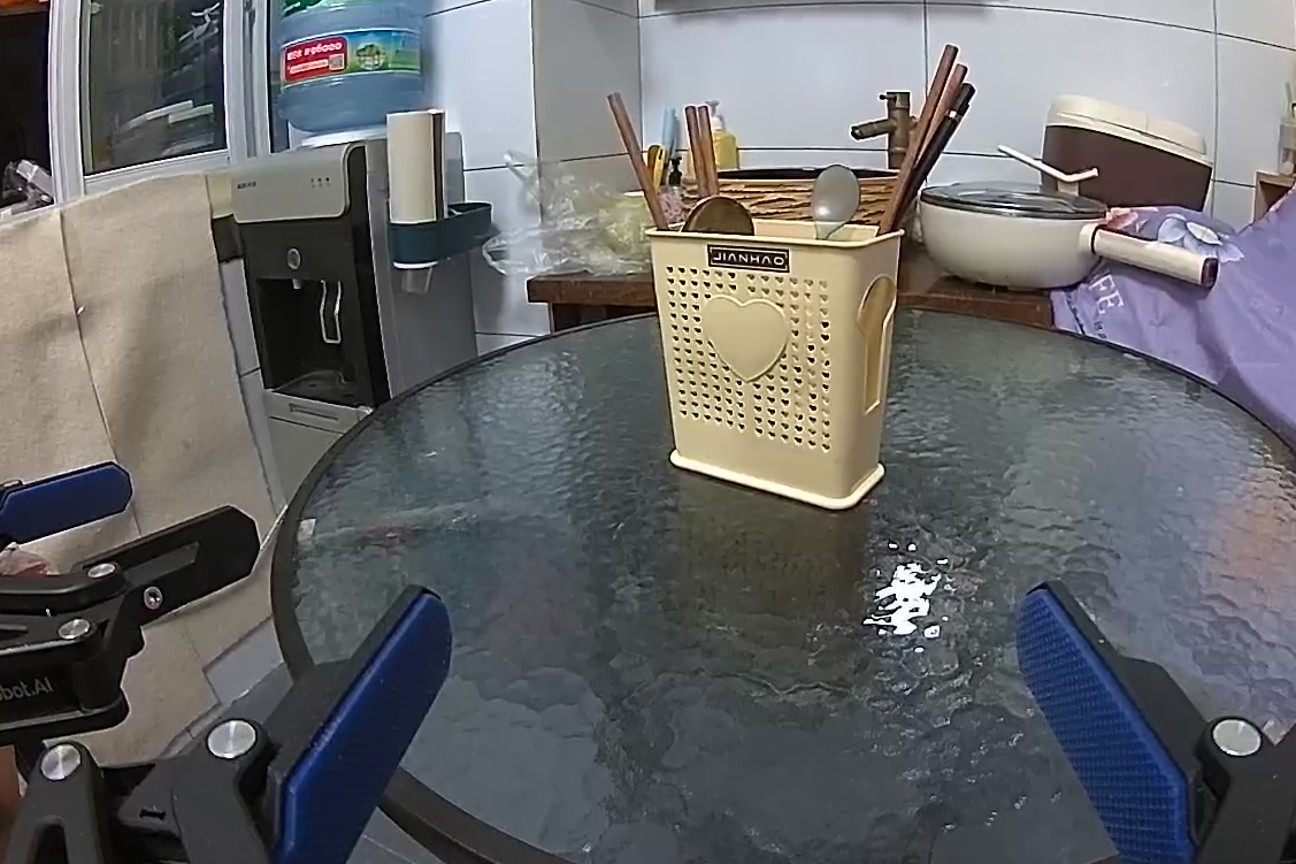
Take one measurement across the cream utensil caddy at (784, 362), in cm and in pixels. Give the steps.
Physical span ≈ 13.9 cm
Edge pixels: (663, 355), (887, 368)
Apparent span = √((887 − 663)² + (368 − 355)²) = 224 px
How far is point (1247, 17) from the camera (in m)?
0.97
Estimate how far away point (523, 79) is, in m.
1.06
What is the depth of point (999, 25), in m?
1.16
